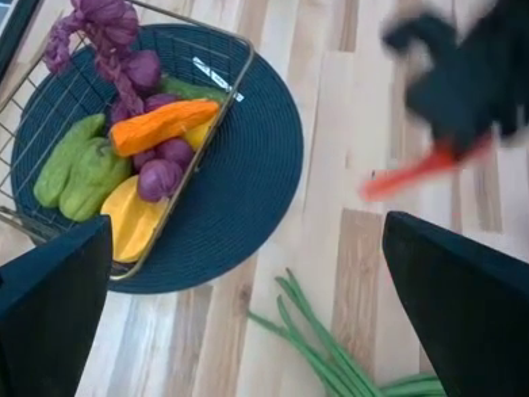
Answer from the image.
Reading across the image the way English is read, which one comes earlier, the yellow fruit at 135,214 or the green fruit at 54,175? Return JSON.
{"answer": "the green fruit"}
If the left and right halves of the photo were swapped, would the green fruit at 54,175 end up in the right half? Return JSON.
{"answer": "yes"}
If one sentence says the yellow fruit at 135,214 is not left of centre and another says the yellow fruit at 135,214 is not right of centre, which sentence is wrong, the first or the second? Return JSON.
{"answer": "the first"}
